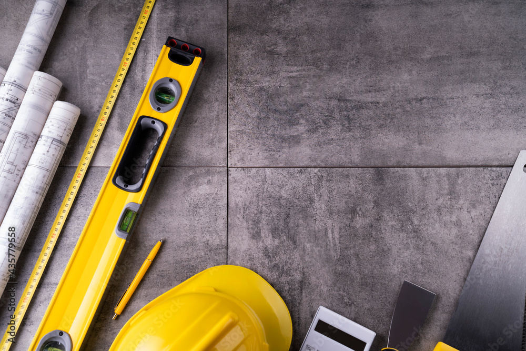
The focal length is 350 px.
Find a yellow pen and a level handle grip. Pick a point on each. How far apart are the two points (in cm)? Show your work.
Yellow pen: pixel (136, 280), depth ≈ 50.7 cm
Level handle grip: pixel (136, 154), depth ≈ 53.7 cm
Gap in the image plane ≈ 18.5 cm
Depth gap = 53.7 - 50.7 = 3.0 cm
Straight-line distance = sqrt(gap in the image plane^2 + depth gap^2) = sqrt(18.5^2 + 3.0^2) = 18.7 cm
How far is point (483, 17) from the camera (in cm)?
55.8
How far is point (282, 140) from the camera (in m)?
0.544
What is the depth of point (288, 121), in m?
0.547
